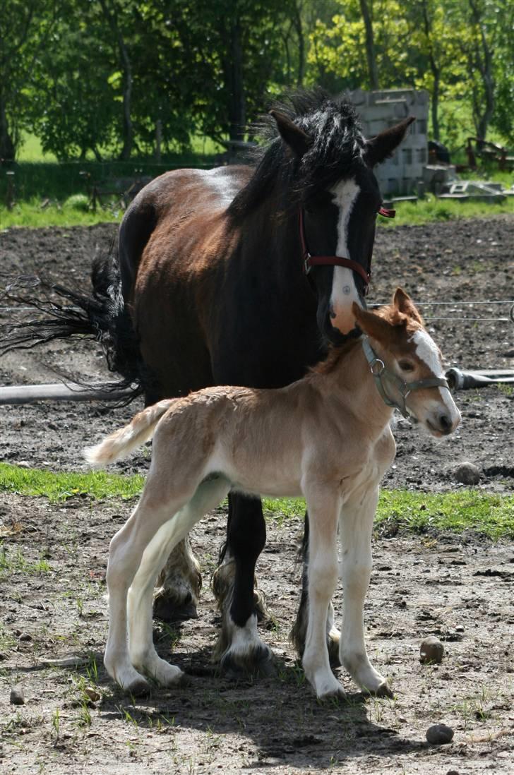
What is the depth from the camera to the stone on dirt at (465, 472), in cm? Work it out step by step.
Edges: (453, 474), (481, 474)
True span across the line of sight ≈ 18.6 cm
Span in pixels = 481 - 453 = 28 px
Focal length ≈ 2200 px
Depth = focal length * true span / span in pixels = 2200 * 18.6 / 28 = 1461.4 cm
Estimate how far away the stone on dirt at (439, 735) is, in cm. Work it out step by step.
Edges: (425, 734), (454, 734)
True span across the line of sight ≈ 9.7 cm
Span in pixels = 454 - 425 = 29 px
Depth = focal length * true span / span in pixels = 2200 * 9.7 / 29 = 735.9 cm
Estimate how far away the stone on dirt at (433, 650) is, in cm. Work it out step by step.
Edges: (431, 636), (431, 664)
True span across the line of sight ≈ 11.8 cm
Span in pixels = 664 - 636 = 28 px
Depth = focal length * true span / span in pixels = 2200 * 11.8 / 28 = 927.1 cm
